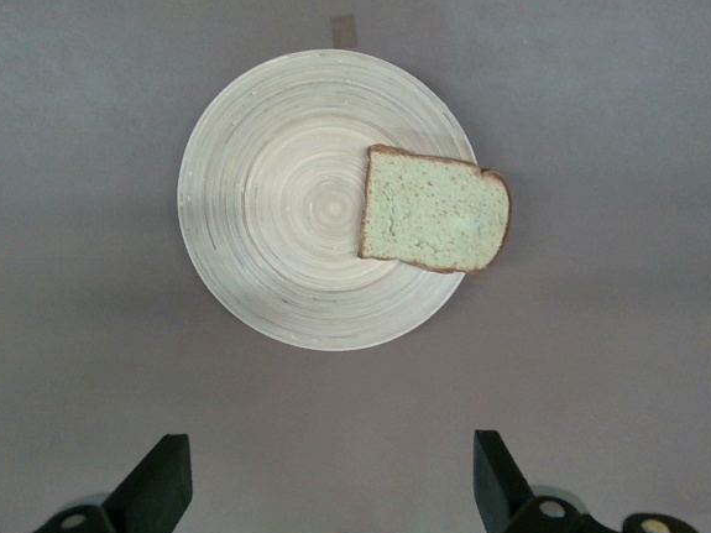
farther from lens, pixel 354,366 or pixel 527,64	pixel 354,366
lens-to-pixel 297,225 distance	51cm
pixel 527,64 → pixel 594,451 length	46cm
